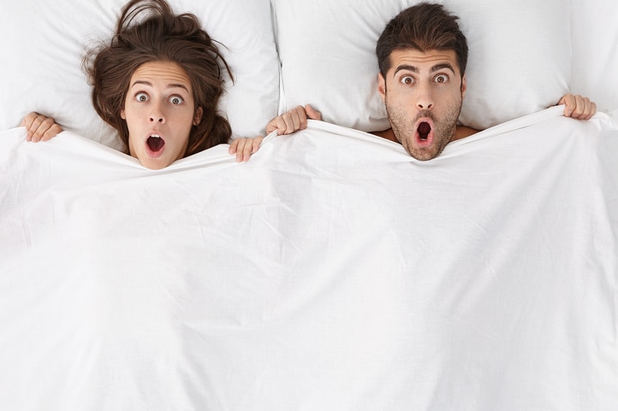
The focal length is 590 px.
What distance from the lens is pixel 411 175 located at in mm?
2074

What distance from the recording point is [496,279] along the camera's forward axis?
1.99m

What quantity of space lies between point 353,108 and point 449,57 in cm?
39

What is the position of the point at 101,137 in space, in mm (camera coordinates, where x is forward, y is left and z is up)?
(2227, 788, 257)

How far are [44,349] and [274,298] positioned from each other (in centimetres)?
75

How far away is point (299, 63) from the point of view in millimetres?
2239

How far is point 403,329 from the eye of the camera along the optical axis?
6.06ft

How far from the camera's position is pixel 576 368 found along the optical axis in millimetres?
2007

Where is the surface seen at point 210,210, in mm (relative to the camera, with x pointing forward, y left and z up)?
(2044, 339, -18)

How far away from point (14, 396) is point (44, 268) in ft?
1.34

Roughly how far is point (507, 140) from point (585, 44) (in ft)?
2.02

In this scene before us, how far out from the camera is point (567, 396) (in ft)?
6.51

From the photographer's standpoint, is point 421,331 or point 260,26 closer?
point 421,331

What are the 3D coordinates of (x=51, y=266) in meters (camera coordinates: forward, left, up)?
(1.95, 0.86, -0.20)

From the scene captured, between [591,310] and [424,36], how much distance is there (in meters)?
1.10

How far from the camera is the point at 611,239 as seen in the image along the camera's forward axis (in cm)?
211

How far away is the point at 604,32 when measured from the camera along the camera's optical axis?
241 cm

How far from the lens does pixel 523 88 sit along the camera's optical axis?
2291 millimetres

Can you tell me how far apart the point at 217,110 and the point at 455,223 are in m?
0.97

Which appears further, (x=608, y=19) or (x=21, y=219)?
(x=608, y=19)
